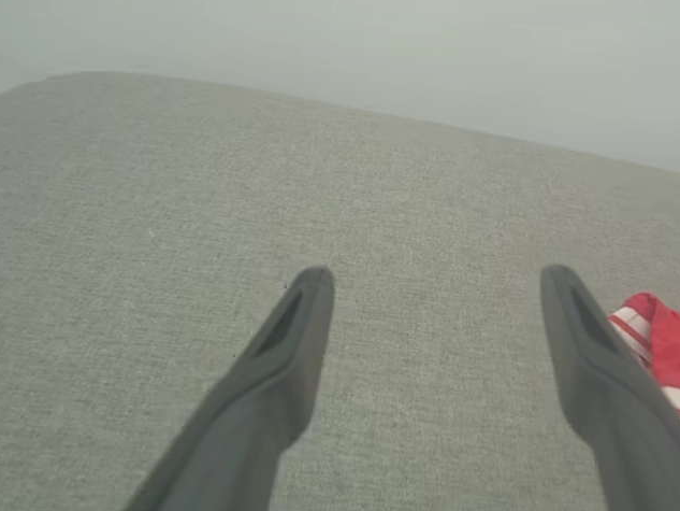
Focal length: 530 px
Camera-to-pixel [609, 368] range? ~0.071m
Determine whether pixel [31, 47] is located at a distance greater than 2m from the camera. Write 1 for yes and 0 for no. 0
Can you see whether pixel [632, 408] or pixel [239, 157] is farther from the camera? pixel [239, 157]
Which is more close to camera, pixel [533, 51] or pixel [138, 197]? pixel [138, 197]
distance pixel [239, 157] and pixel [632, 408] ~0.358m
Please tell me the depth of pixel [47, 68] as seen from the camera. ~0.734m
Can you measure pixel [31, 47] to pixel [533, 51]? ~0.617m
